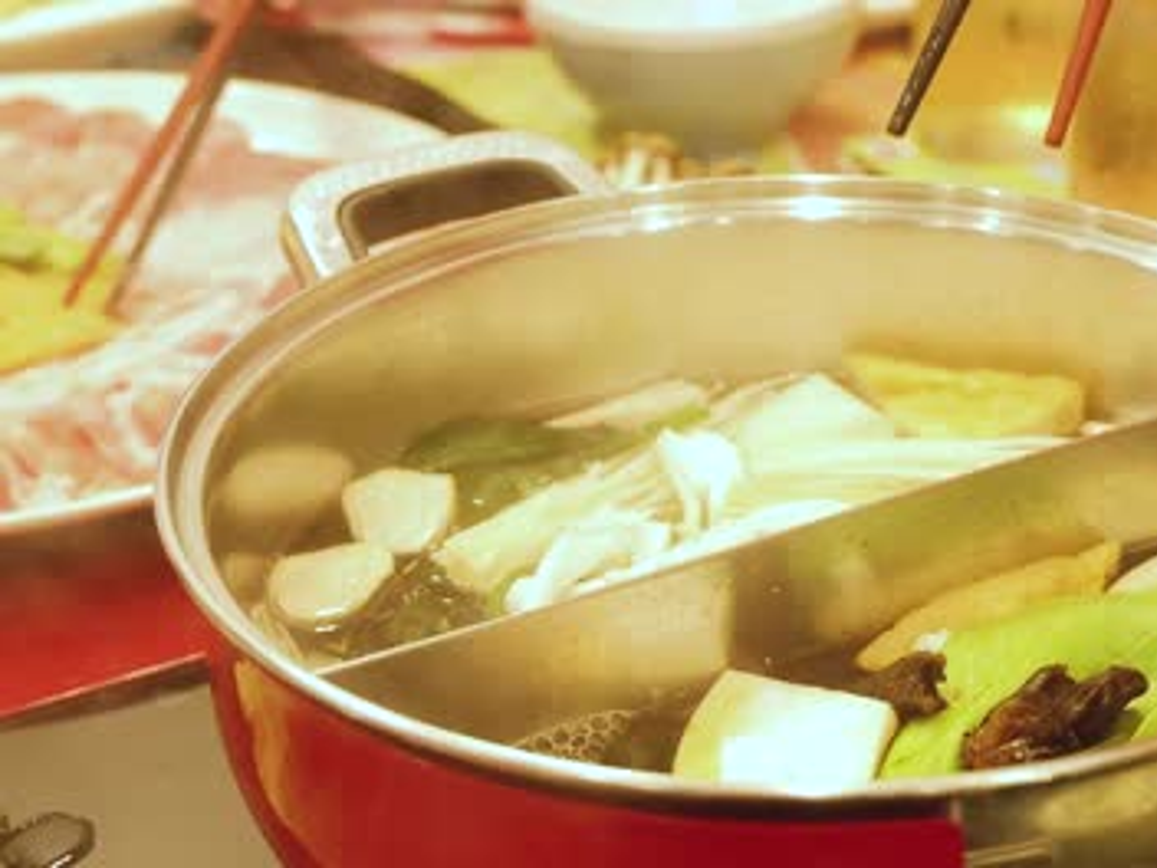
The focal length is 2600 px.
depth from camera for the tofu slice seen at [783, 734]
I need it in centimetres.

56.4 centimetres

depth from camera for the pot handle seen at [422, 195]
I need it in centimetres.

74.1 centimetres

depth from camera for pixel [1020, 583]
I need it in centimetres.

62.6 centimetres

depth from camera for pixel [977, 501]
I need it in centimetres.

62.6 centimetres

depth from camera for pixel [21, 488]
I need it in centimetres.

72.6 centimetres

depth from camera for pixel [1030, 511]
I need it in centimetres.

63.8 centimetres

